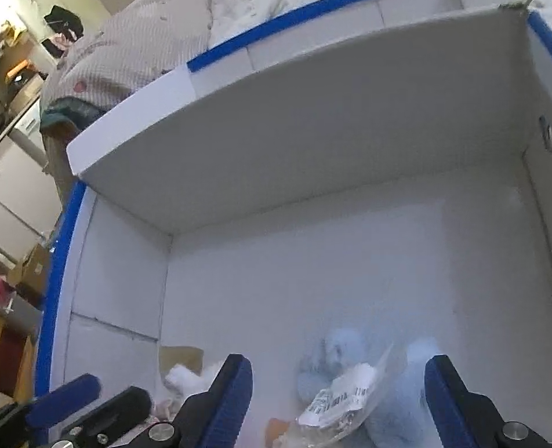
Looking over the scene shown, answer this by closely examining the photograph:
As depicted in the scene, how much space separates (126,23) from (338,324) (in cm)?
73.5

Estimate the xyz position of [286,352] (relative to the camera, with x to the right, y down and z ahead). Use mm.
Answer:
(5, 86, 230)

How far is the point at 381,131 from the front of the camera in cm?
21.1

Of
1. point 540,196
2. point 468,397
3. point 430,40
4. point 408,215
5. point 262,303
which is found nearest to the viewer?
point 468,397

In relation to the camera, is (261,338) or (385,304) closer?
(385,304)

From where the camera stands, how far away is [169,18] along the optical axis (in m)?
0.714

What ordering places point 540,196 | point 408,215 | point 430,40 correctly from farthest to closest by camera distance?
point 408,215 → point 540,196 → point 430,40

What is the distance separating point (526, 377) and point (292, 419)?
14.6 cm

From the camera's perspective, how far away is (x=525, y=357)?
0.485 ft

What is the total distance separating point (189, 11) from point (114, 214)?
2.432 feet

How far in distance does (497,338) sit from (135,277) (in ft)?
0.940

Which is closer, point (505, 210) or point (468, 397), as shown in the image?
point (468, 397)

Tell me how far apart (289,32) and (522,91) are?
295 millimetres

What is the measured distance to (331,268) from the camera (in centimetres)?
24.2

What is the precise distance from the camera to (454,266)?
0.641 ft

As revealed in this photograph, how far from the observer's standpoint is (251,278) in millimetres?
277

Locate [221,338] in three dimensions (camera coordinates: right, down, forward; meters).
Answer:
(-0.045, 0.087, 0.266)

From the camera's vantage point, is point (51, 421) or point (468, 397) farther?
point (51, 421)

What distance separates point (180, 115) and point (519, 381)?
0.835ft

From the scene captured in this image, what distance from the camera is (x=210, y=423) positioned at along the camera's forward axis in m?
0.078

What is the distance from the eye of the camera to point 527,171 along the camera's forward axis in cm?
19.4

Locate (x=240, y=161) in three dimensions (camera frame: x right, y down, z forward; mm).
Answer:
(-26, -45, 251)

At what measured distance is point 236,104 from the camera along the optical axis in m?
0.208
